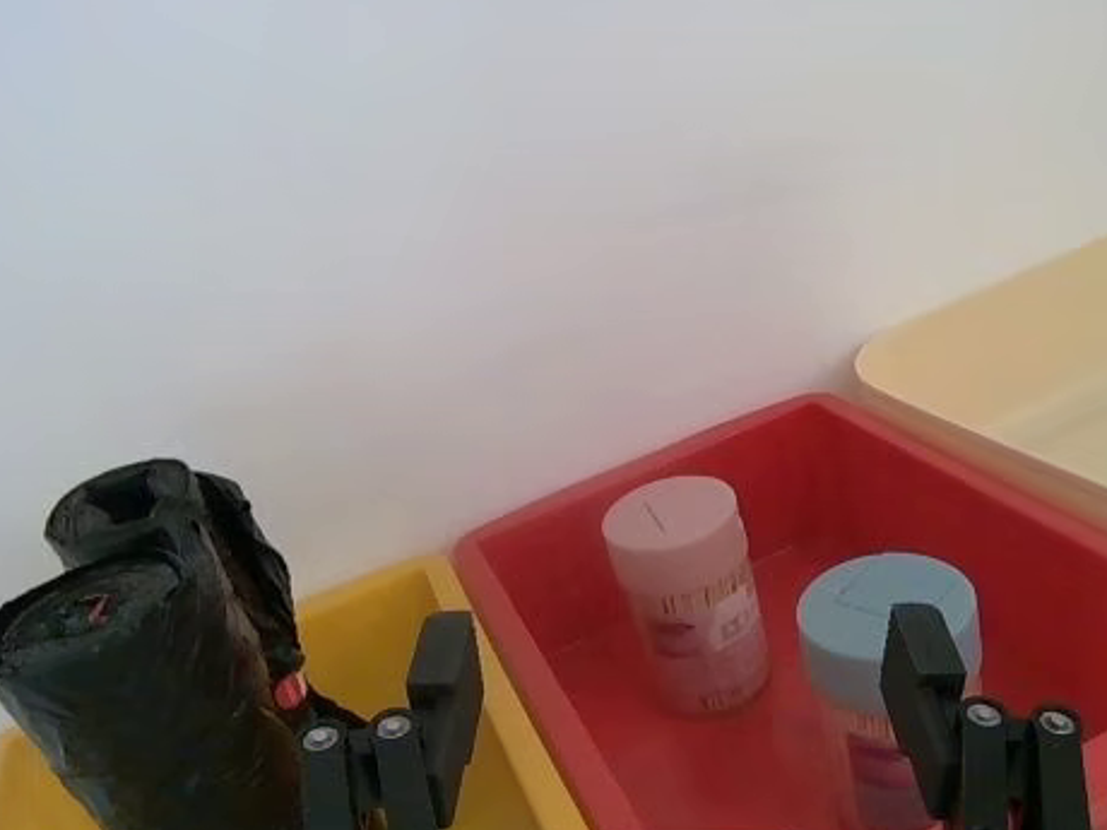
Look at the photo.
Input: How much length does the pink-lidded jar at [675, 537] have?
Output: 0.091 m
Input: Measure the width of the pink-lidded jar at [675, 537] from the image.
Output: 0.045 m
Input: Tell me the distance from the viewpoint to the pink-lidded jar at [675, 537].
Output: 0.333 m
